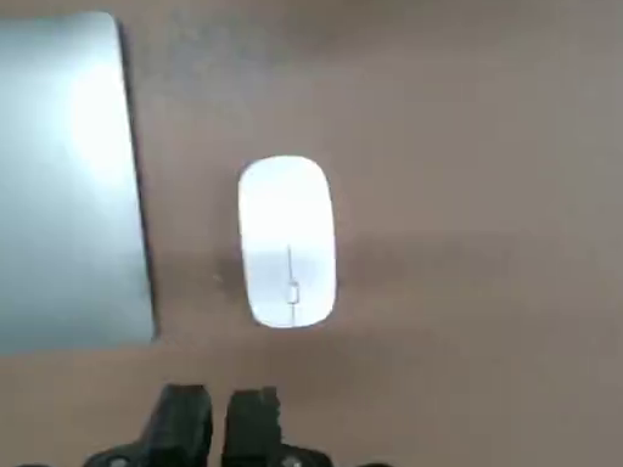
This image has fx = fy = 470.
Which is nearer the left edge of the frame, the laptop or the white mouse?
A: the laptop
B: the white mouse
A
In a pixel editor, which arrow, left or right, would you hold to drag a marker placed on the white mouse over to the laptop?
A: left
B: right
A
